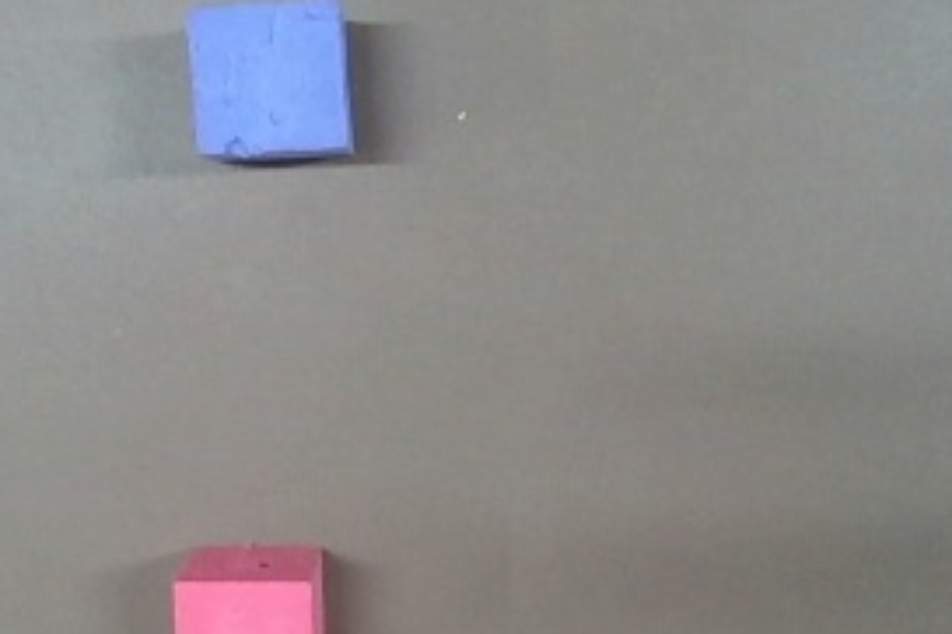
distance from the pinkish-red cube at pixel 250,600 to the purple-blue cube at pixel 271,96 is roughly 0.210 m
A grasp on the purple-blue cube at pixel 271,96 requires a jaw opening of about 0.062 m.
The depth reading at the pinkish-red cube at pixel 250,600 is 0.583 m.
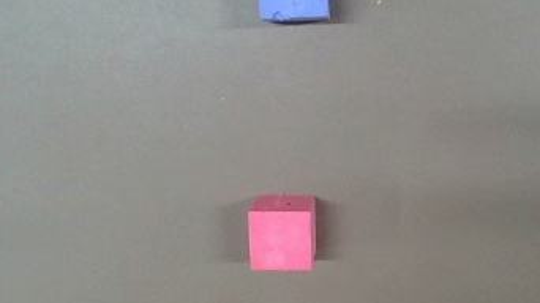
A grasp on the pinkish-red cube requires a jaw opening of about 0.062 m.
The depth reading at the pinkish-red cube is 0.583 m.
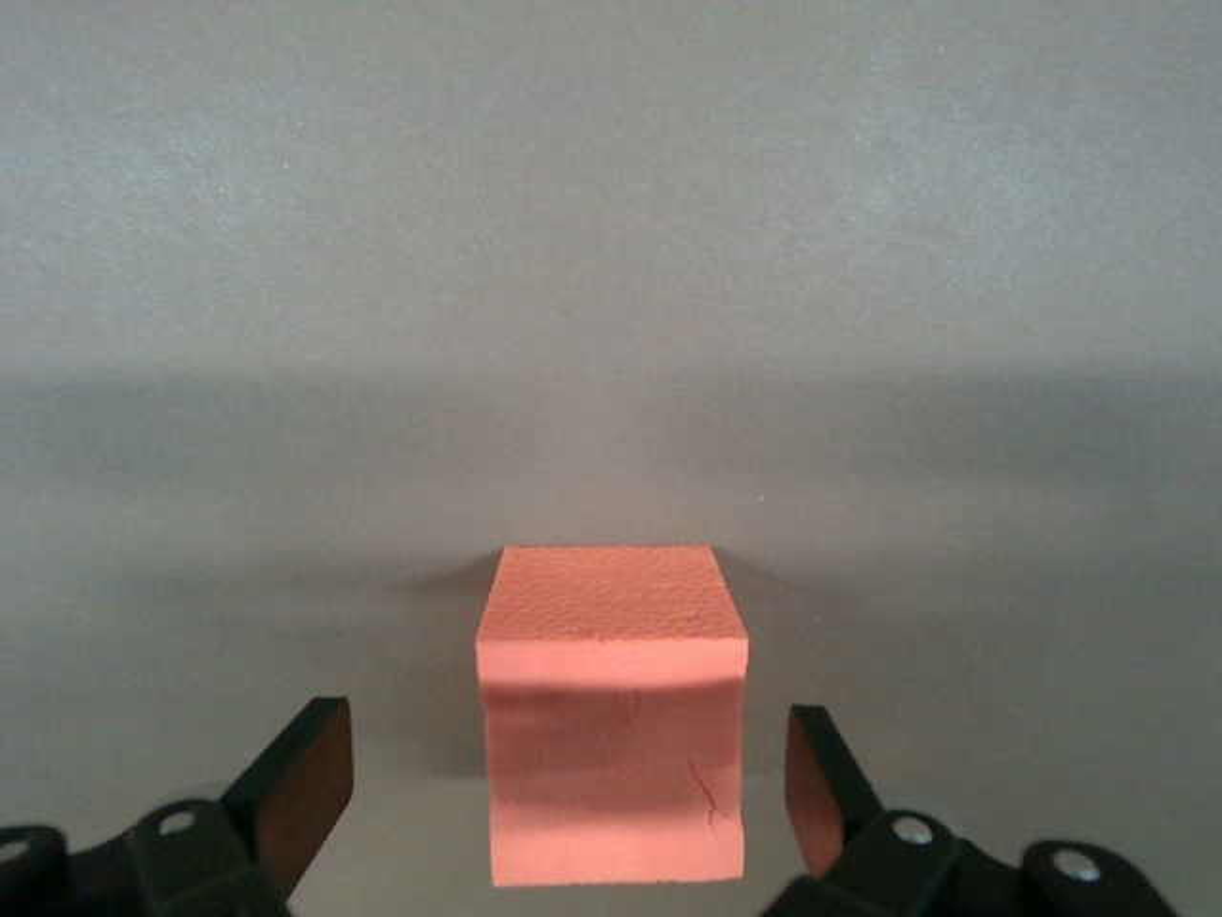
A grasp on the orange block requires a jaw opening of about 0.052 m.
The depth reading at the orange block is 0.149 m.
